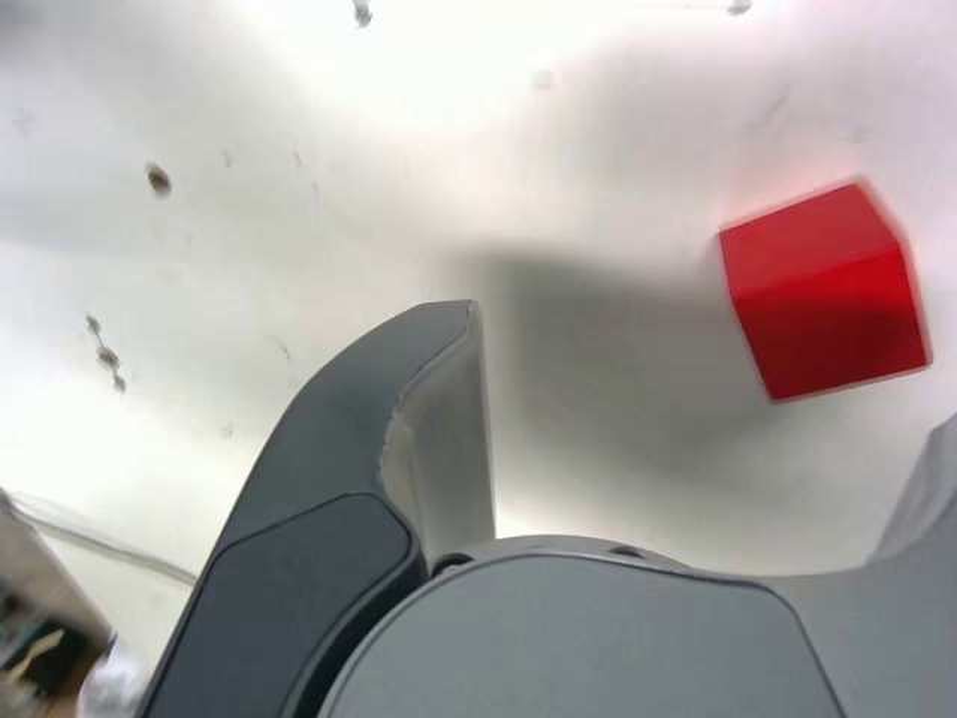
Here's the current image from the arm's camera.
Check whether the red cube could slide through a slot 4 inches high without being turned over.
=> Yep.
